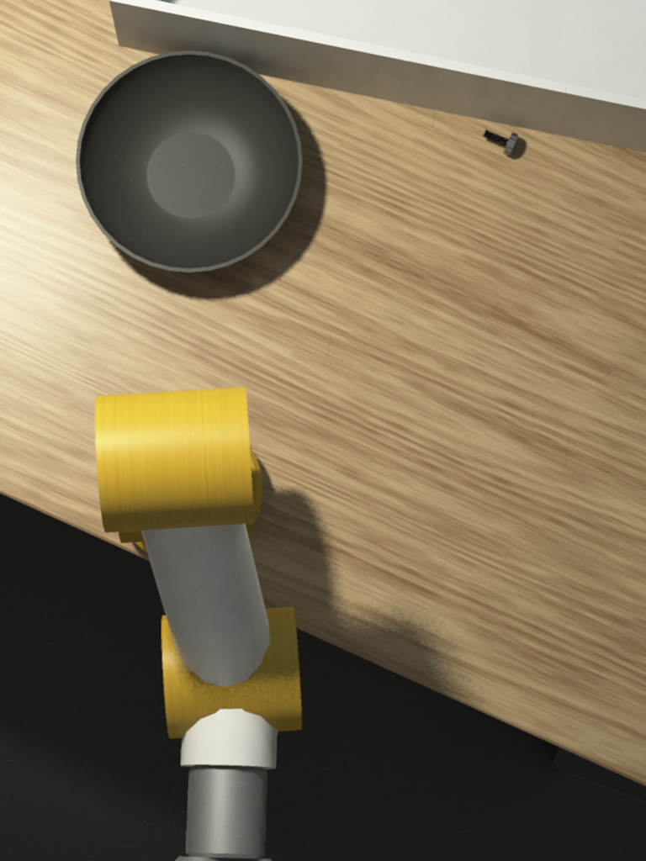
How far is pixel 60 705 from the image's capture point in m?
2.366

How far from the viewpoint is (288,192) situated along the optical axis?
5.368 feet

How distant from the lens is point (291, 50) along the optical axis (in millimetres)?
1600

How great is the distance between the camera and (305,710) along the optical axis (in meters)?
2.376

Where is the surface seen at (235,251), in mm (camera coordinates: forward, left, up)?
(1637, 71, 144)

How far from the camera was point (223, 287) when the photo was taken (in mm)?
1663

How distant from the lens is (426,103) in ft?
5.486

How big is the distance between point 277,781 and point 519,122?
983mm

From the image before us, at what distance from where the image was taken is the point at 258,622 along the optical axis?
1456 millimetres

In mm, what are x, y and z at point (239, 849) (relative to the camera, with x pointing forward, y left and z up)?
(1468, 61, -303)

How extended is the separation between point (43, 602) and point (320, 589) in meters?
0.810

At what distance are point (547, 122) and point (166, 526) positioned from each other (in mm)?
530

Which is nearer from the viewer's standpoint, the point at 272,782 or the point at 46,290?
the point at 46,290

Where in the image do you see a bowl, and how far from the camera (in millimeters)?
(188,161), 1670 millimeters

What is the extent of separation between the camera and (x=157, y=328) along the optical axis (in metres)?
1.658

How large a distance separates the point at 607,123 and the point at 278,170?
0.268 meters

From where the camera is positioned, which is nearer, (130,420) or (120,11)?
(130,420)
